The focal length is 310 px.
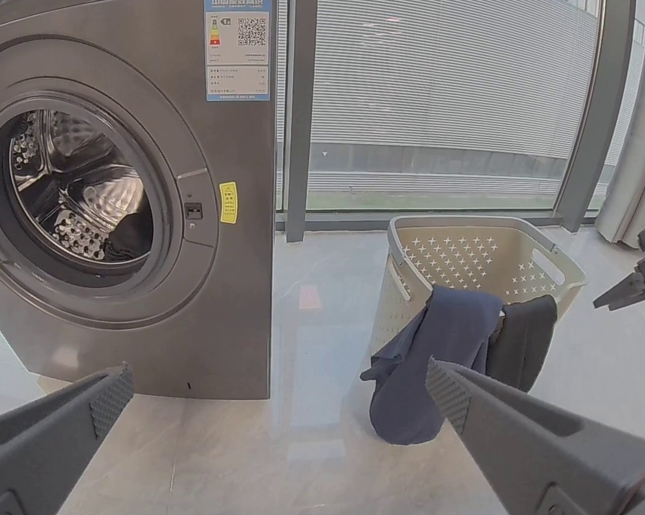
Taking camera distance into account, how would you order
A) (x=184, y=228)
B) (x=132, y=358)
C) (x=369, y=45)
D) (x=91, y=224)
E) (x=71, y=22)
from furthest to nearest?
(x=369, y=45) → (x=91, y=224) → (x=132, y=358) → (x=184, y=228) → (x=71, y=22)

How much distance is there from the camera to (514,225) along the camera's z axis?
700mm

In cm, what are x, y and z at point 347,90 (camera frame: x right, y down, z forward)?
(10.5, -59.8, 102.5)

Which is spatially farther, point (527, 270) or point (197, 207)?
point (527, 270)

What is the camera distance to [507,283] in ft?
2.476

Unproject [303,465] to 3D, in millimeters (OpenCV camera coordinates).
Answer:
(-24, 403, 553)

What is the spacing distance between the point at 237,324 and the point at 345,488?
0.378 meters

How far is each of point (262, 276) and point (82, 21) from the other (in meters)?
0.384

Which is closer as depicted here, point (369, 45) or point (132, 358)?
point (132, 358)

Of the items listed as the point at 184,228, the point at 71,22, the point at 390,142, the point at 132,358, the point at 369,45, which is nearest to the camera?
the point at 71,22

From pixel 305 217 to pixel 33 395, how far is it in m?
1.067

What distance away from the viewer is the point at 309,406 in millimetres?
659

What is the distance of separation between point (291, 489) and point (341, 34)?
1.252 m

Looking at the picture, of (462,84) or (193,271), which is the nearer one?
(193,271)

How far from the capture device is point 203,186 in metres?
0.345

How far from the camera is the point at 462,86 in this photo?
109.0 cm

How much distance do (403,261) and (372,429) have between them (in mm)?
369

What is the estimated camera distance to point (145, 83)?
0.858 ft

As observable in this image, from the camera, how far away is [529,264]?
685mm

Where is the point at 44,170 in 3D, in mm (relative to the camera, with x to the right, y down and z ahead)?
(-654, -189, 538)

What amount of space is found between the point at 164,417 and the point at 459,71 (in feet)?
4.758

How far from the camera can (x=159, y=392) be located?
58.8 cm

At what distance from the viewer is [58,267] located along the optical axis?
0.416 m
